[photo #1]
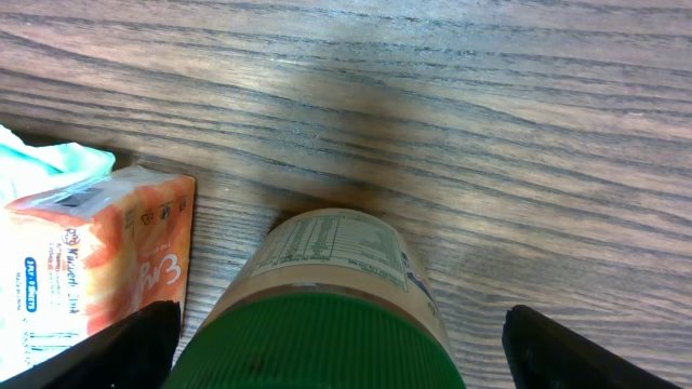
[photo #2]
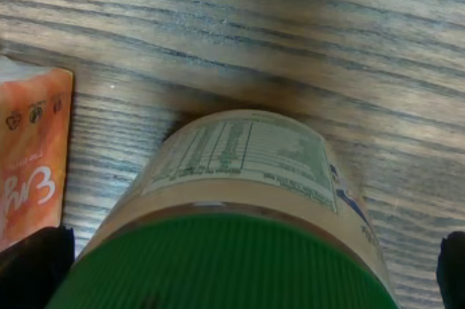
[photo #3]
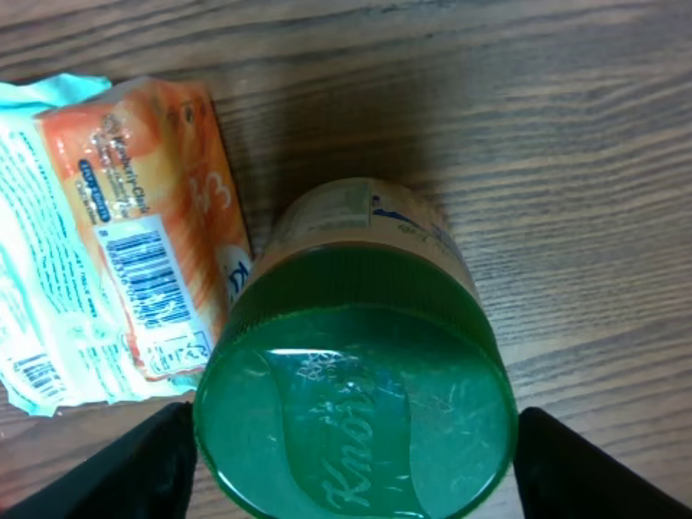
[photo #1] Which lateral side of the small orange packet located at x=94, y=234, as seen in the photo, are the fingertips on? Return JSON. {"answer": "right"}
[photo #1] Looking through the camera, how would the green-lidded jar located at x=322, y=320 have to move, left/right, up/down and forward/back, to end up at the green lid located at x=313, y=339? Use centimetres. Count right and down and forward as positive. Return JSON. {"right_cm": -0.1, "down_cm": 0.2, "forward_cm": -0.5}
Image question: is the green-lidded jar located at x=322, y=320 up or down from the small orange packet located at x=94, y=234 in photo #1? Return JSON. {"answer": "down"}
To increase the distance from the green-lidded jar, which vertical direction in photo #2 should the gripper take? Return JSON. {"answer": "down"}
